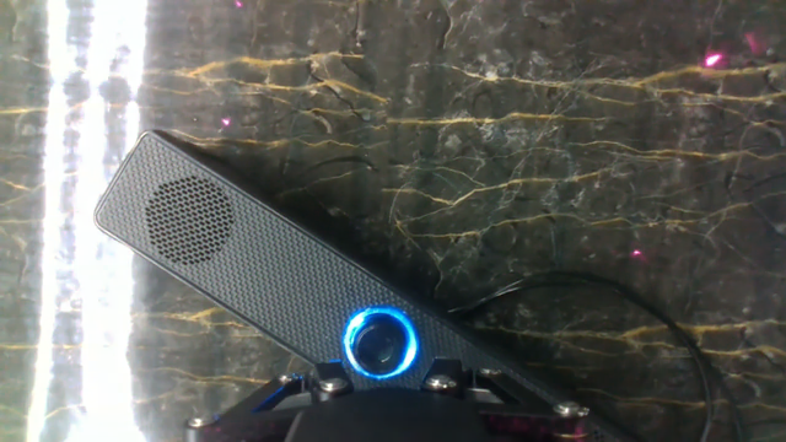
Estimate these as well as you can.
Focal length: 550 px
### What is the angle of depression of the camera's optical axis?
Around 83°.

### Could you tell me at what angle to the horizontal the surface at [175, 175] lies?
Around 1°.

